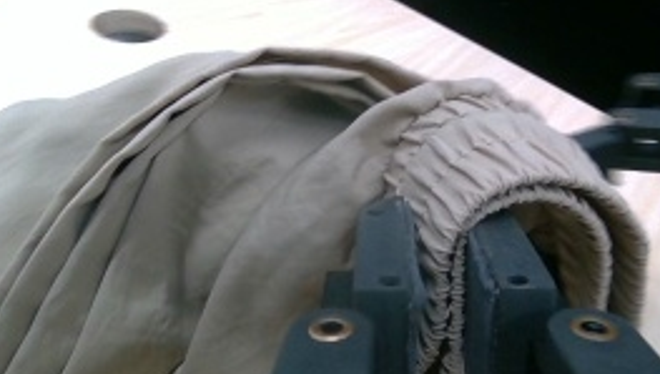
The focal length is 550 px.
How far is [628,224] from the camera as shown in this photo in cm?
11.0

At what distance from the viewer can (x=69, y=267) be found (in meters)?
0.153

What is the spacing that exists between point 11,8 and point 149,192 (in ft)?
1.048

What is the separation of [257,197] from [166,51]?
10.96 inches

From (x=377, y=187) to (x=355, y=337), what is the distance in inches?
2.18

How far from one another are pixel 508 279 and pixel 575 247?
4.9cm

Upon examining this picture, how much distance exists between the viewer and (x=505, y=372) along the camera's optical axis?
7.6 centimetres

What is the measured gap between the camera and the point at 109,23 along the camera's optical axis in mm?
409

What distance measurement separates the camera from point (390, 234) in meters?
0.091

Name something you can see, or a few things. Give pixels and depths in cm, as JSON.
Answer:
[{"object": "gathered waistband", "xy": [498, 154], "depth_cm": 9.6}]

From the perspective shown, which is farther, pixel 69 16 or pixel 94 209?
pixel 69 16

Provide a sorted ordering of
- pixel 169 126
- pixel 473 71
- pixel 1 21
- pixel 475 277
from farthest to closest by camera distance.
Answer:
pixel 473 71, pixel 1 21, pixel 169 126, pixel 475 277

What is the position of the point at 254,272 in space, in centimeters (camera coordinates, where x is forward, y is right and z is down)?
(12.7, -1.7, 2.0)

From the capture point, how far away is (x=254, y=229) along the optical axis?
13.0 centimetres

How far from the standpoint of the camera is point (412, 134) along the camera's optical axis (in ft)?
0.379

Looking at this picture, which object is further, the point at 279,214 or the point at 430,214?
the point at 279,214

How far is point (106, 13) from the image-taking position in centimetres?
41.8

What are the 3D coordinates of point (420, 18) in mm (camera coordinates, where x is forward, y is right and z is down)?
(529, 89, -163)
